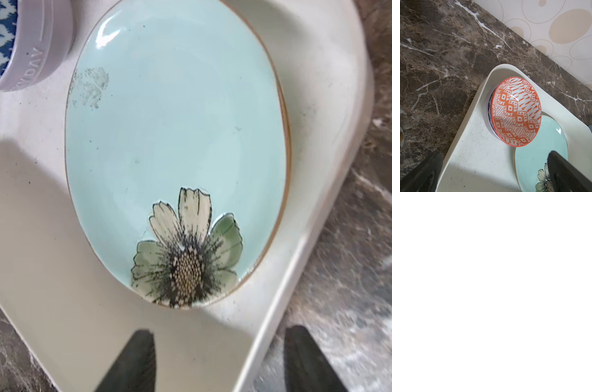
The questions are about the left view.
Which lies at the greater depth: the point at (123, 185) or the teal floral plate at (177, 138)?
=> point at (123, 185)
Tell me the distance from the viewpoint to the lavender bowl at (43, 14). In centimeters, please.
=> 23.4
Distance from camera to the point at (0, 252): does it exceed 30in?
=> No
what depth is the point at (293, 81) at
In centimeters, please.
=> 18.1
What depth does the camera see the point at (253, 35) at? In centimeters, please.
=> 16.4
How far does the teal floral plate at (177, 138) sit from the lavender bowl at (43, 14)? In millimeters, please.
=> 127
